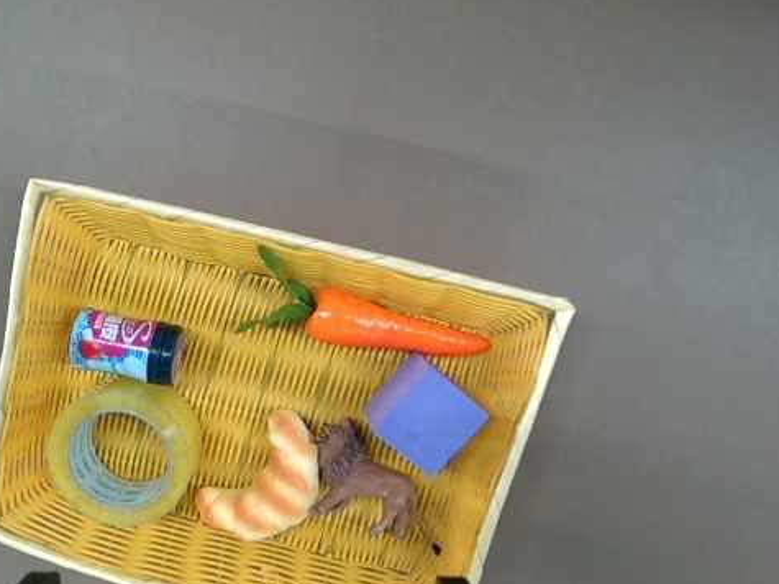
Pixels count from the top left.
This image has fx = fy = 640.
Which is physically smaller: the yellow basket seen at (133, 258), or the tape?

the tape

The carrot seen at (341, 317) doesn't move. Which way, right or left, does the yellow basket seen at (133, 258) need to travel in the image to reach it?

right

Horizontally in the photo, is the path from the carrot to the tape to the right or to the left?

left

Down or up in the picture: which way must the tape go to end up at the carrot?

up

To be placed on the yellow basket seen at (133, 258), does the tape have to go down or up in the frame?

up

